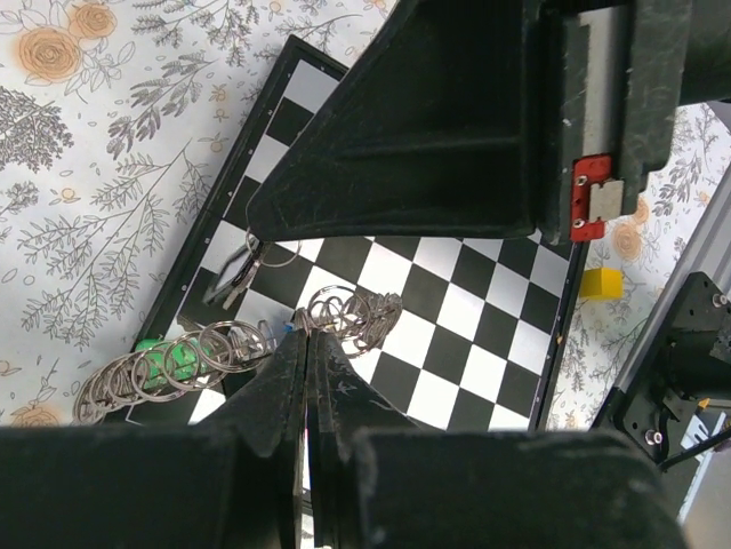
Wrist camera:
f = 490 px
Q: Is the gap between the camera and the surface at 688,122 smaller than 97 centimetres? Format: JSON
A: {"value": true}
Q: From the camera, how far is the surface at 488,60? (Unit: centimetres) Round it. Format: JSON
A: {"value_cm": 12}
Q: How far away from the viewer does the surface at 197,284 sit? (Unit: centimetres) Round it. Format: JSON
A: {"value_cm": 32}
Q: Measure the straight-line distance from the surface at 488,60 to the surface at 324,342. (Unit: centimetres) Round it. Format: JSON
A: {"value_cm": 8}
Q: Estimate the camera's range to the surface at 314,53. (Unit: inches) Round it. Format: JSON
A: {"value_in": 15}
